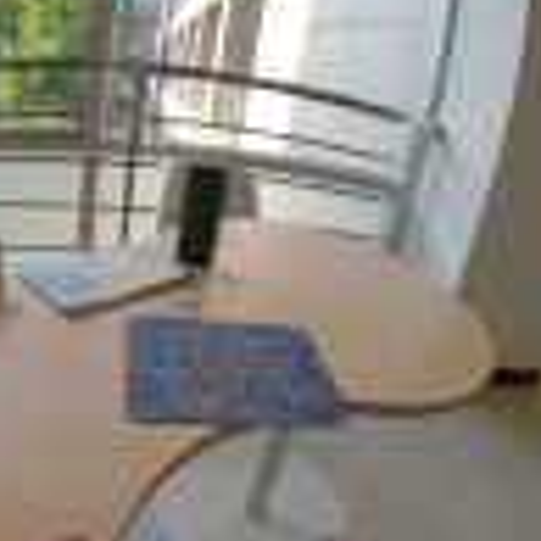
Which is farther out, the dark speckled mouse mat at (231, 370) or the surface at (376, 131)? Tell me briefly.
The surface at (376, 131) is deeper.
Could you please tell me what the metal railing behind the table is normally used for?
Keeping people from falling
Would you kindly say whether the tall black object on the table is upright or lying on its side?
Upright
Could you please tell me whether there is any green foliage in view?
Yes, there is green foliage at the top left.
